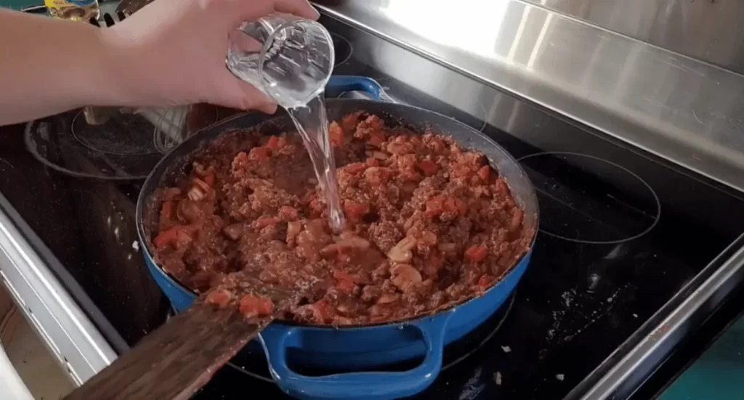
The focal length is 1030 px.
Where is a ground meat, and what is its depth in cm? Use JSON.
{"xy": [383, 234], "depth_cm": 72.6}
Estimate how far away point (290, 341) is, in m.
0.614
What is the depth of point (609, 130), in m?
0.856
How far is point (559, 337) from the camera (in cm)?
66.4
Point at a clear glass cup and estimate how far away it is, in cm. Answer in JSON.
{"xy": [282, 57], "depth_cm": 75.6}
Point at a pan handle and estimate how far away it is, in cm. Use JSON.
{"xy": [355, 85], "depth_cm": 87.6}
